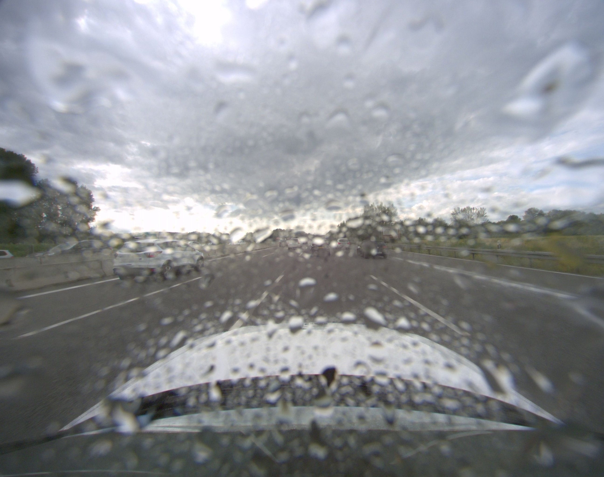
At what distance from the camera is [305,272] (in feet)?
33.3

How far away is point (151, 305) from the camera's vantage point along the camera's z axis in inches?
215

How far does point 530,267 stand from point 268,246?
1639 inches

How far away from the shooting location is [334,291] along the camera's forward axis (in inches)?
253

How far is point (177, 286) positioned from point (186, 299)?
7.85 ft

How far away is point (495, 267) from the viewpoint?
10687 millimetres

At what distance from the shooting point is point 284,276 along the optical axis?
365 inches

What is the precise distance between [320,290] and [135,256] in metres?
6.28

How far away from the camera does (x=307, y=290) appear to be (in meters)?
6.59

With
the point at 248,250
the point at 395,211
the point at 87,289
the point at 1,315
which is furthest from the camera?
the point at 395,211

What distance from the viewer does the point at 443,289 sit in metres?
6.48

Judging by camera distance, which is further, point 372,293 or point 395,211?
point 395,211

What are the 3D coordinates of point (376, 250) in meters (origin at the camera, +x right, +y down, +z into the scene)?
(4.94, 0.93, 15.94)

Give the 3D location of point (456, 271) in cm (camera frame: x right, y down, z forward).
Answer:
(645, 146, 969)

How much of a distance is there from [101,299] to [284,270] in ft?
21.9

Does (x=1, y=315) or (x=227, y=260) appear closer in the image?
(x=1, y=315)

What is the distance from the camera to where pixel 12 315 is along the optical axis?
4.81 metres

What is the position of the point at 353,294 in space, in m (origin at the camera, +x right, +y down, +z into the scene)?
(1.26, 1.51, 6.04)

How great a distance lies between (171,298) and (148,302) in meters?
0.53

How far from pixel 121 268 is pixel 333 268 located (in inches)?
331

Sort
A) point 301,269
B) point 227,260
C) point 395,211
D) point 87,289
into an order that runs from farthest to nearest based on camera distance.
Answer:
point 395,211
point 227,260
point 301,269
point 87,289

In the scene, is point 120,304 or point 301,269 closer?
point 120,304

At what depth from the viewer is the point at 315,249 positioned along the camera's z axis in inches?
744
